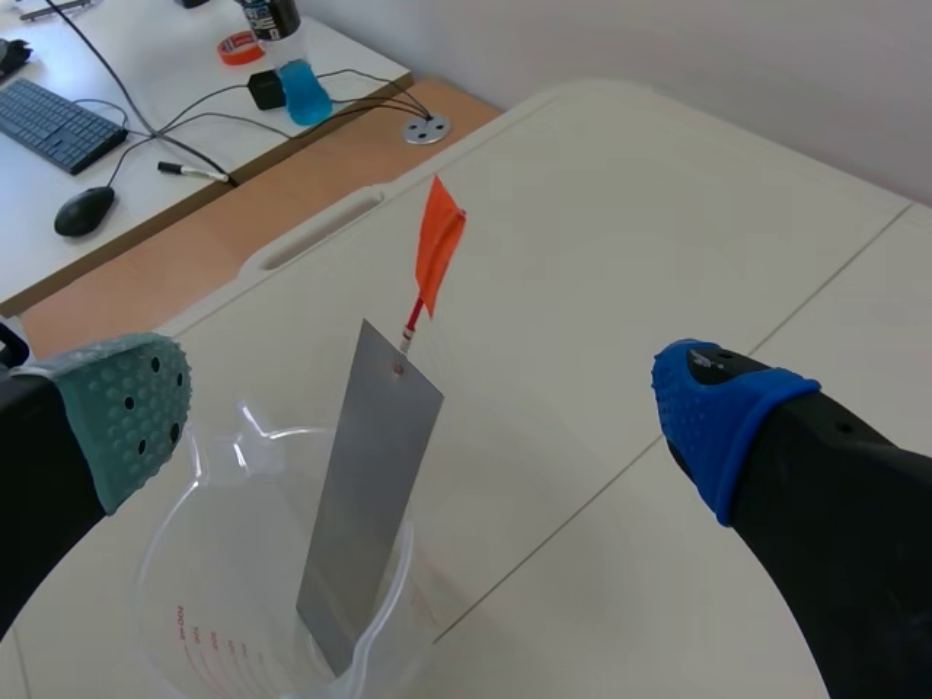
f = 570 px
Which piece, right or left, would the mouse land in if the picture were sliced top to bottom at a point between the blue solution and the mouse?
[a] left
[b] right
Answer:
a
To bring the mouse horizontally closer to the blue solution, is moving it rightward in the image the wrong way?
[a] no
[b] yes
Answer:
a
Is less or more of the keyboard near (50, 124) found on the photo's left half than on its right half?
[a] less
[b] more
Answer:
b
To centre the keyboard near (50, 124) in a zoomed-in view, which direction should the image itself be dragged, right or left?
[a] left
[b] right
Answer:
b
